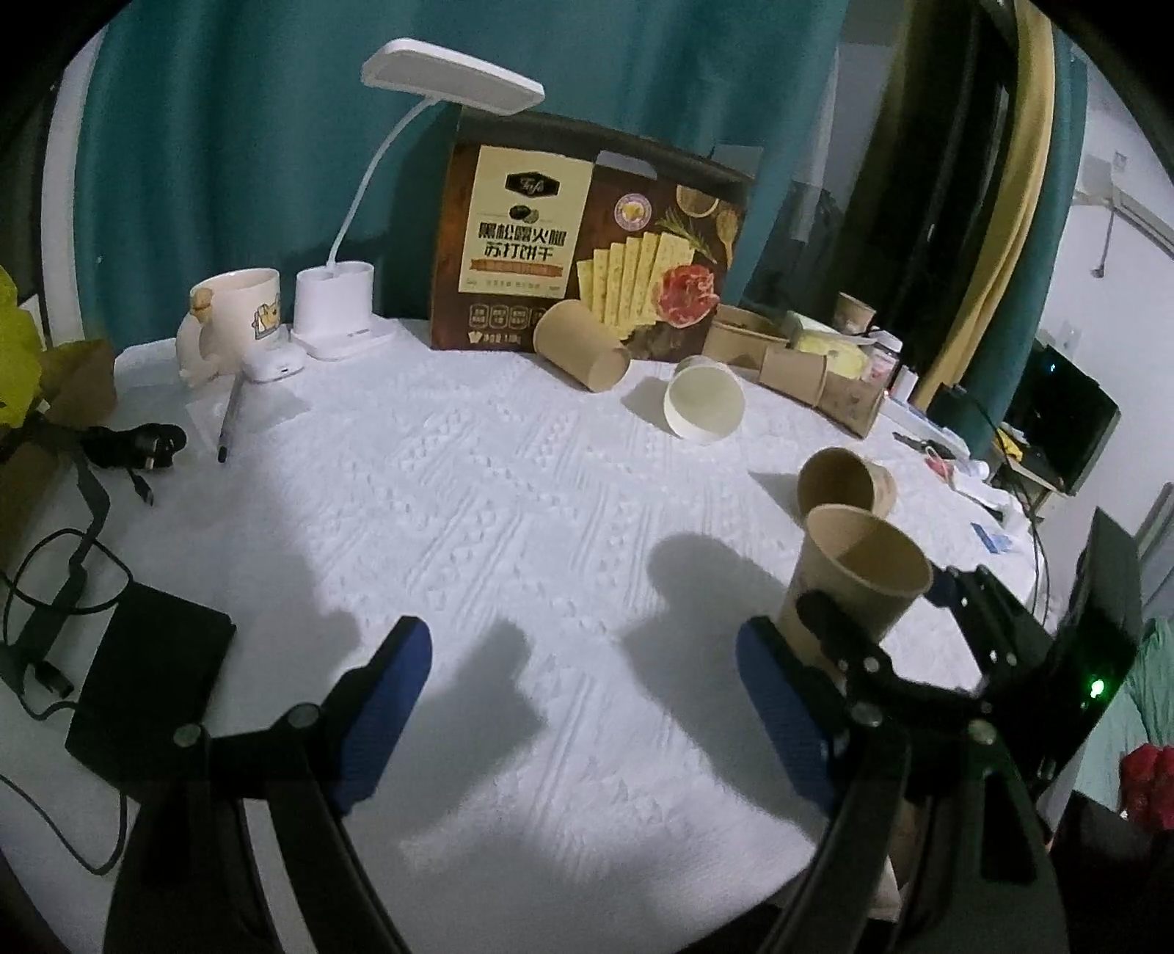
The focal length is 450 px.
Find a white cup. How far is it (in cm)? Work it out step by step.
Position in the image: (703, 395)
Edges: (667, 386), (742, 417)
Apparent size = √((742 - 667)² + (417 - 386)²) = 81 px
Actual size ≈ 7.0 cm
Distance from the camera = focal length × actual size / apparent size = 450 × 7.0 / 81 = 38.9 cm
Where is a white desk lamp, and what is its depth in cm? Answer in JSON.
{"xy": [336, 326], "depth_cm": 37.9}
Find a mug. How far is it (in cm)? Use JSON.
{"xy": [234, 316], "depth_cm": 28.6}
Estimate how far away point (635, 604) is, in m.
0.239
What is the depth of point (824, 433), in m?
0.484
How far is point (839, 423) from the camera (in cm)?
51.5
